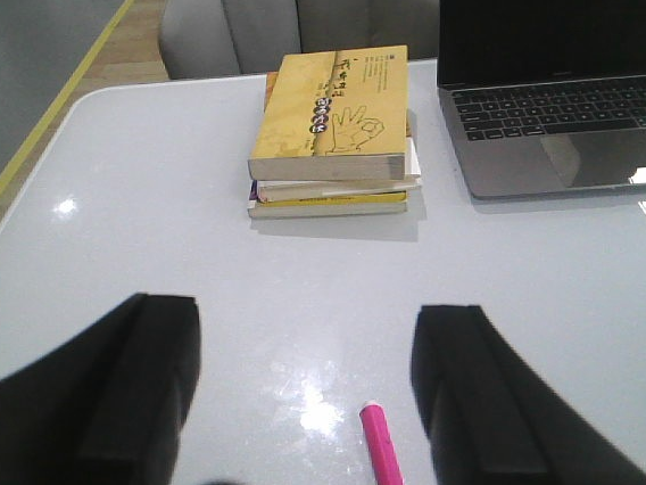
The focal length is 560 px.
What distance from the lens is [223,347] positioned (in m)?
0.440

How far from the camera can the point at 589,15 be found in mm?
627

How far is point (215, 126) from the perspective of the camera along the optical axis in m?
0.671

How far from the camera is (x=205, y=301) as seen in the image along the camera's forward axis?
47.6cm

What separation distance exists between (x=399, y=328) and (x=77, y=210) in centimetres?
35.8

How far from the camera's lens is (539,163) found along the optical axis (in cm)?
55.5

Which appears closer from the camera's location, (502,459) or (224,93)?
(502,459)

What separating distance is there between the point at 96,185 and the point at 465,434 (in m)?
0.598

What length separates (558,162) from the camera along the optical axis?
554mm

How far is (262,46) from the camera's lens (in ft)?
3.224

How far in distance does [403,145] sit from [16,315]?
1.200ft

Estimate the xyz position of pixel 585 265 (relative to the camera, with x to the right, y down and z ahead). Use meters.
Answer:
(0.216, 0.019, 0.469)

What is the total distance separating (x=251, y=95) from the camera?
71.9 centimetres

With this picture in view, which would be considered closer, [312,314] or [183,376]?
[183,376]

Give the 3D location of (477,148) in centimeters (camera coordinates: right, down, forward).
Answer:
(16.0, -9.8, 58.1)

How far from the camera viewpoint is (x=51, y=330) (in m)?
0.466

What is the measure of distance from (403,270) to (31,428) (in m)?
0.426

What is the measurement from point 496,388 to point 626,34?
2.266 ft

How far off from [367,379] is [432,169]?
25.7 cm

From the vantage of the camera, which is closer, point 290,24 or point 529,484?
point 529,484

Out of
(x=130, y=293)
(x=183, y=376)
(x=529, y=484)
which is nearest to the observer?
(x=529, y=484)

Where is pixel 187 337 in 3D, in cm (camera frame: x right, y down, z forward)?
(-2.4, 1.7, 10.1)

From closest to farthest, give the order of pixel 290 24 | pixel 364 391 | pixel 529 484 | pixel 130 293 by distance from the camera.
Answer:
pixel 529 484 < pixel 364 391 < pixel 130 293 < pixel 290 24
